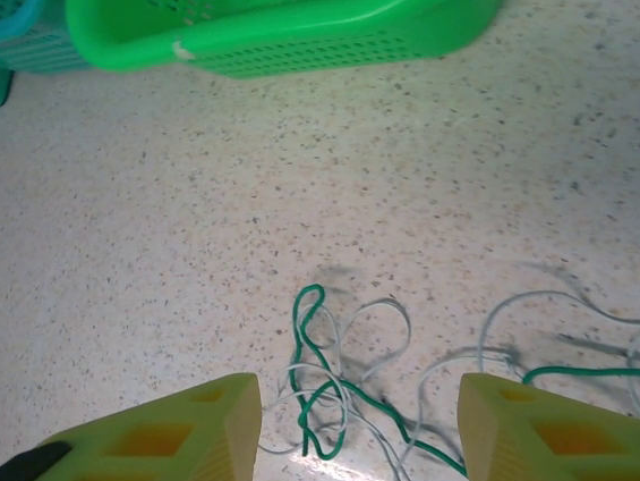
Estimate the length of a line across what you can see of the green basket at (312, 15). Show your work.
Real size ≈ 23.7 cm
Endpoints: (67, 15), (493, 15)
Size in pixels = 493 - 67 = 426 px
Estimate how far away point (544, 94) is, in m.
0.22
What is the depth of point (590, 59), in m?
0.21
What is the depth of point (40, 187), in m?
0.43
